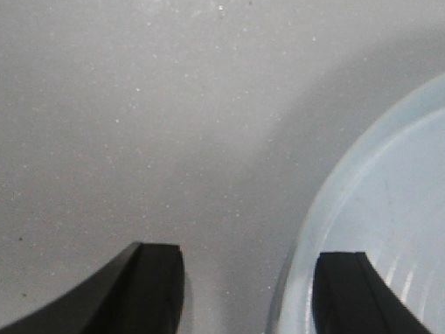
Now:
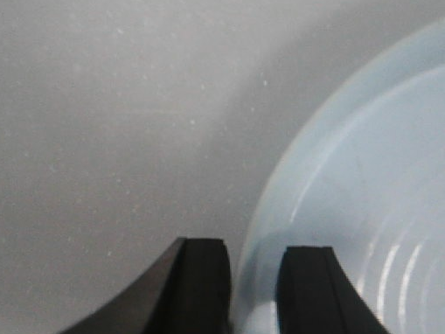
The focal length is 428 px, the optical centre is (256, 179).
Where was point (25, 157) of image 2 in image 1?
[98, 170]
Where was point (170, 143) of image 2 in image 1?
[223, 162]
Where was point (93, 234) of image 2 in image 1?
[152, 240]
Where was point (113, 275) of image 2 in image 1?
hidden
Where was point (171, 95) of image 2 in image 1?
[226, 120]
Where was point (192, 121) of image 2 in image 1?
[243, 143]
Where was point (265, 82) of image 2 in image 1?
[307, 111]
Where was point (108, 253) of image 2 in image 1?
hidden
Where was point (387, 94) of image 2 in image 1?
[414, 125]
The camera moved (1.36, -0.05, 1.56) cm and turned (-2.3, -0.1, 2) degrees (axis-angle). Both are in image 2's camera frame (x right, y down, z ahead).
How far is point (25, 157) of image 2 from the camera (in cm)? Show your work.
Match in image 1: (98, 170)
Lens distortion: small
Without the rotation = (98, 170) rotated by (2.3, 0.1, -2) degrees = (98, 158)
Shift in x = 98 − 25 = 73 px
Pixels from centre = 98 − 256 = -158 px
Depth = (focal length × move right − pixels from centre × move ahead) ÷ shift = (428 × 1.36 − (-158) × 1.56) ÷ 73 = (582.08 − (-246.48)) ÷ 73 = 828.56 ÷ 73 = 11.4 cm
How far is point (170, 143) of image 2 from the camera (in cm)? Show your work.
Match in image 1: (223, 162)
Lens distortion: small
Without the rotation = (223, 162) rotated by (2.3, 0.1, -2) degrees = (223, 146)
Shift in x = 223 − 170 = 53 px
Pixels from centre = 223 − 256 = -33 px
Depth = (focal length × move right − pixels from centre × move ahead) ÷ shift = (428 × 1.36 − (-33) × 1.56) ÷ 53 = (582.08 − (-51.48)) ÷ 53 = 633.56 ÷ 53 = 12.0 cm
